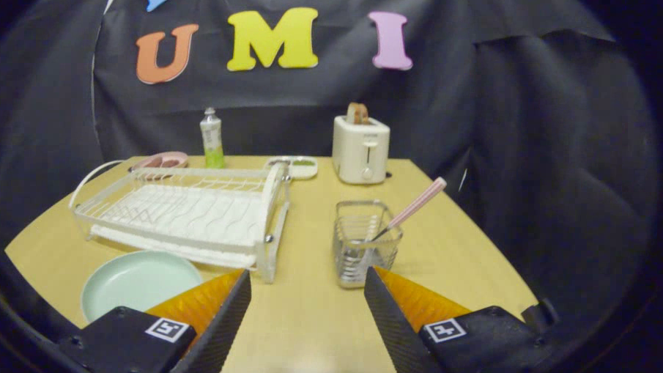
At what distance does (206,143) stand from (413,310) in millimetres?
680

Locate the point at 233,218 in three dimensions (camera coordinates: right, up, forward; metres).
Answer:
(-0.190, -0.073, 0.429)

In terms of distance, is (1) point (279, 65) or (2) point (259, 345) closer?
(2) point (259, 345)

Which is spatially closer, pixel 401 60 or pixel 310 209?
pixel 310 209

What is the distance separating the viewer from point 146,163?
64.1 cm

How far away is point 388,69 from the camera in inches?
31.81

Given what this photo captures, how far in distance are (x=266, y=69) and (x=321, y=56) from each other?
221mm

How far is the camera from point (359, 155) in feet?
1.921

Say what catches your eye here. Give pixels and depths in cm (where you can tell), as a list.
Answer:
- dish rack [188, 218]: 40.3 cm
- wire basket [365, 252]

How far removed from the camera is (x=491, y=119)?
0.771 m

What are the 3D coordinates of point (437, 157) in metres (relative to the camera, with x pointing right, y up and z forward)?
(0.467, 0.142, 0.953)

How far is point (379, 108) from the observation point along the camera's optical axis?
873 mm

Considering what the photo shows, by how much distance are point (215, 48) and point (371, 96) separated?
66.9cm

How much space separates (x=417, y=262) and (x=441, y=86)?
85.1cm

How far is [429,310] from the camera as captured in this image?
9.0 cm

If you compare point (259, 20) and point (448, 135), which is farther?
point (448, 135)

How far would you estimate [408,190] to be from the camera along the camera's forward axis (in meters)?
0.645

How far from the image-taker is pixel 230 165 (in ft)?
2.462
